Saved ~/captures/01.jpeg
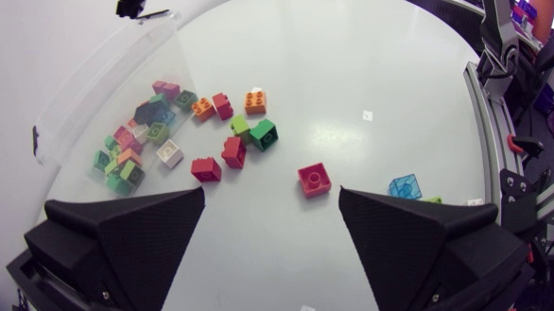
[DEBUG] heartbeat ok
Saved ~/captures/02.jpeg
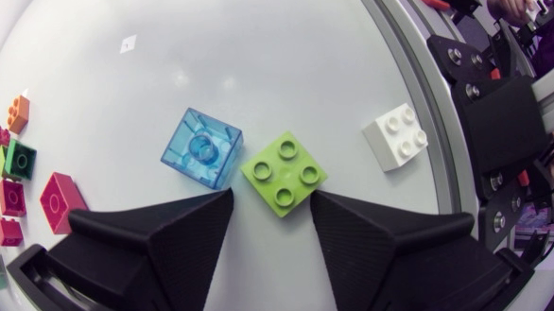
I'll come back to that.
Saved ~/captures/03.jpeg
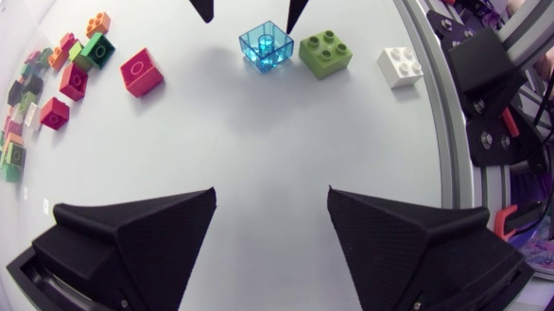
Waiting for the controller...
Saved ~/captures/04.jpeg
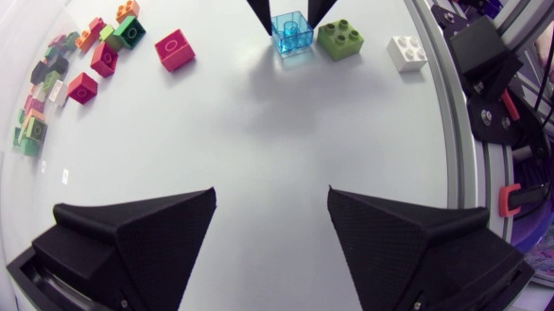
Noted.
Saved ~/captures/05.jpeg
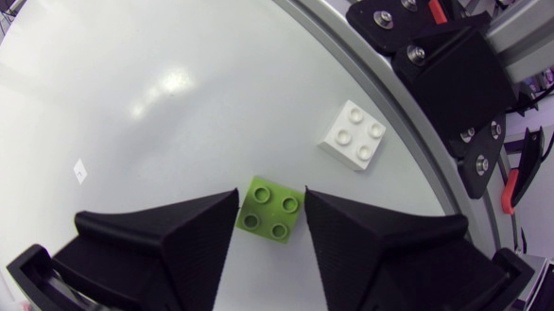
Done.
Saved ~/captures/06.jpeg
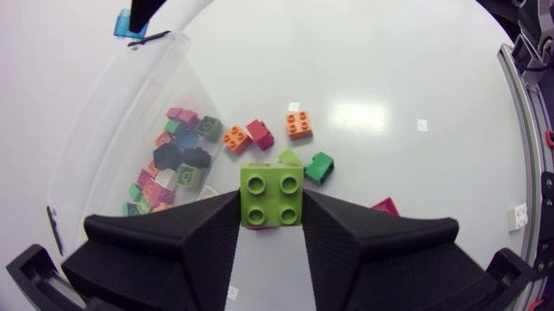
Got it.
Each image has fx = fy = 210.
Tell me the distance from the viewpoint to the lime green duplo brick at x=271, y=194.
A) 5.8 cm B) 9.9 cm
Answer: B
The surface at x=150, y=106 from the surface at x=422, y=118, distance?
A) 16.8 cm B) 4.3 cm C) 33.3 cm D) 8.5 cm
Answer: C
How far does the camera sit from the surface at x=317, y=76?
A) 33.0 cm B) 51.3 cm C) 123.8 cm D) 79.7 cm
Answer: A
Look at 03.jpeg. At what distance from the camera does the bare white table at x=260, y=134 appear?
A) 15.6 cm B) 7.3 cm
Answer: A
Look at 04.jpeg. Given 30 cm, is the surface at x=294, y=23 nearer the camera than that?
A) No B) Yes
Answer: B
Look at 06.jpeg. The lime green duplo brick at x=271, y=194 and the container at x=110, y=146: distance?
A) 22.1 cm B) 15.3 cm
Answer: B
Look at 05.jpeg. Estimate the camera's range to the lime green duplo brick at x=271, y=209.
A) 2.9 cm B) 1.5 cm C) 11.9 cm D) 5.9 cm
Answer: C
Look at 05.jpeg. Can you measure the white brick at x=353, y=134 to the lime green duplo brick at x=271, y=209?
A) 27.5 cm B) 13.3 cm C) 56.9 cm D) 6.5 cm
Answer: D
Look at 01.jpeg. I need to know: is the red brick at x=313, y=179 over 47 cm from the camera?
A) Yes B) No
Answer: B
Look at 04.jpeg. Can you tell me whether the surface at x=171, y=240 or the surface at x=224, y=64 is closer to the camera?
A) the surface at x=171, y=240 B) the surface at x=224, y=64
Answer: A
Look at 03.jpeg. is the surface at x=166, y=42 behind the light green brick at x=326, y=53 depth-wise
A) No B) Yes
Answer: B
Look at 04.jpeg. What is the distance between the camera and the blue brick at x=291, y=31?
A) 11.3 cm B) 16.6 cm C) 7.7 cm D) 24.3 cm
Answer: B
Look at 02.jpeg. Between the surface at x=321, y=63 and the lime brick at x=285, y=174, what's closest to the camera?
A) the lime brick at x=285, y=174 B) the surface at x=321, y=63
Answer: A
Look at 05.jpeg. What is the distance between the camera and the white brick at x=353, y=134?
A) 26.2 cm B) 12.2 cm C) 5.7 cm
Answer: B
